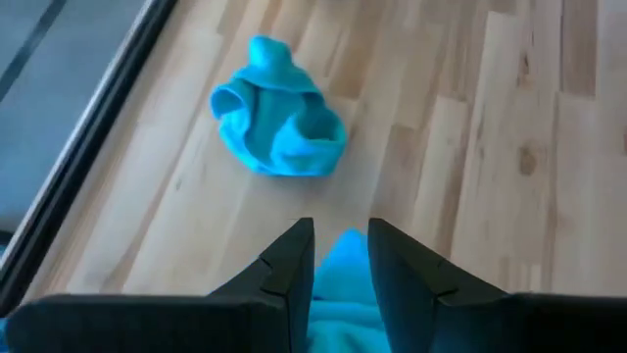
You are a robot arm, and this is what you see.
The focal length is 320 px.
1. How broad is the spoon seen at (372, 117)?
Not visible.
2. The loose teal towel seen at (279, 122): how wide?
0.112 meters.
